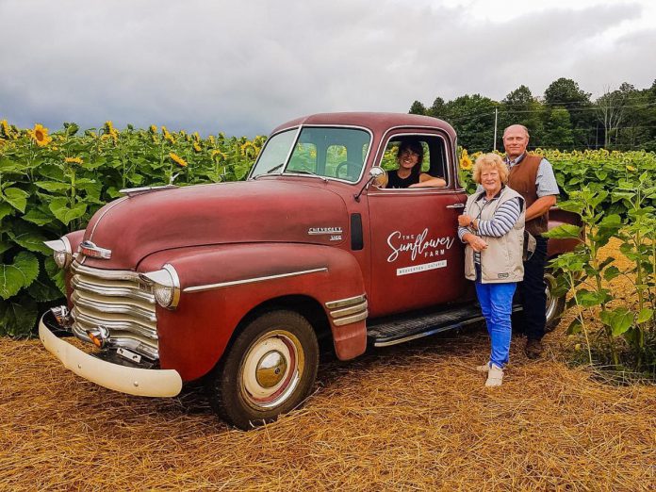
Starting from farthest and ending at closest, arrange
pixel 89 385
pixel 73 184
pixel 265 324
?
pixel 73 184 → pixel 89 385 → pixel 265 324

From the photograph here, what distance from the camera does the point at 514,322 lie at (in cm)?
580

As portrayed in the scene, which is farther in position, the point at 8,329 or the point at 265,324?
the point at 8,329

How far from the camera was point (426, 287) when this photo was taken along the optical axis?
4598 mm

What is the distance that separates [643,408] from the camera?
12.7 ft

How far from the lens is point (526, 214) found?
181 inches

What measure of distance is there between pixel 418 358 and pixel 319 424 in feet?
5.06

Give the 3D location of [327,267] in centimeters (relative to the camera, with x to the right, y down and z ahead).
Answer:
(0, 14, 369)

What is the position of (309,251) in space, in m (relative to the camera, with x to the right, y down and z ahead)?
(-0.12, 0.03, 3.66)

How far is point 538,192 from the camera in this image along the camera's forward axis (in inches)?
184

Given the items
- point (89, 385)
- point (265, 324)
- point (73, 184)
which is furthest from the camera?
point (73, 184)

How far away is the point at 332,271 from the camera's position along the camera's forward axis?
3.71 meters

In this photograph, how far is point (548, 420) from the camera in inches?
143

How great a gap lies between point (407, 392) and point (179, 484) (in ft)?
5.75

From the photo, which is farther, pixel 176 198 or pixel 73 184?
pixel 73 184

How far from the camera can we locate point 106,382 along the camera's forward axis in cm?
310

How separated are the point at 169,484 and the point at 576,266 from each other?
10.1 ft

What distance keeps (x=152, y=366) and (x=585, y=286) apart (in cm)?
591

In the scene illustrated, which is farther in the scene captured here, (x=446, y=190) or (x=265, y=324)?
(x=446, y=190)

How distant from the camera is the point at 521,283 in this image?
503 centimetres

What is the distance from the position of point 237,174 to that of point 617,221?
174 inches

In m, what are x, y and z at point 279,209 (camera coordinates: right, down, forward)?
(-0.31, -0.23, 3.71)

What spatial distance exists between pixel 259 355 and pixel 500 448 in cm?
149
